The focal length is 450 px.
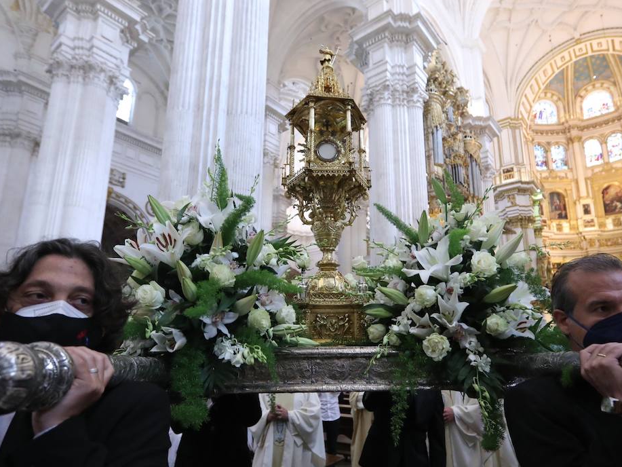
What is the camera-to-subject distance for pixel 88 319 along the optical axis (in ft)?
4.52

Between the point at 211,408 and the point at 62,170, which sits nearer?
the point at 211,408

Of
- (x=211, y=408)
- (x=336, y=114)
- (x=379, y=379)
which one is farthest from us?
(x=336, y=114)

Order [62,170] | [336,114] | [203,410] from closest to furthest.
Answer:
1. [203,410]
2. [336,114]
3. [62,170]

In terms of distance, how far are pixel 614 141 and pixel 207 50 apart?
29.1 metres

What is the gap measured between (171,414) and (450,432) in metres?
3.48

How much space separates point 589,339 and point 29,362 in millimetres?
1394

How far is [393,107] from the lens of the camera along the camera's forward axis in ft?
36.8

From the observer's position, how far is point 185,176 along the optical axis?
5860 millimetres

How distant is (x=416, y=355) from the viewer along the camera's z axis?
1.99 m

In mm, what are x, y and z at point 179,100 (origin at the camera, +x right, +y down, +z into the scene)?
(-1734, -1759, 6182)

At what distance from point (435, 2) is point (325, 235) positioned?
15.0m

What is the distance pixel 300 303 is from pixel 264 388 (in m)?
0.94

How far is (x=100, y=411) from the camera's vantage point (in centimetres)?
115

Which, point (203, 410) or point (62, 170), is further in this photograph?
point (62, 170)

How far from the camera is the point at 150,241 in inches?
82.6

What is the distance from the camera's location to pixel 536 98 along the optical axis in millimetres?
27584

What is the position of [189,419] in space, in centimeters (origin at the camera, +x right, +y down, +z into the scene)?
(-44, 69, 165)

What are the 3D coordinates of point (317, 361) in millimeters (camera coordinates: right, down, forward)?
(31, 592, 2049)

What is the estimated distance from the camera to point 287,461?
417 cm

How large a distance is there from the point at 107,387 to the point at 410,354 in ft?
4.16

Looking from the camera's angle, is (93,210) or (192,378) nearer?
(192,378)

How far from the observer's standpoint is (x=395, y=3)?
12.3 meters
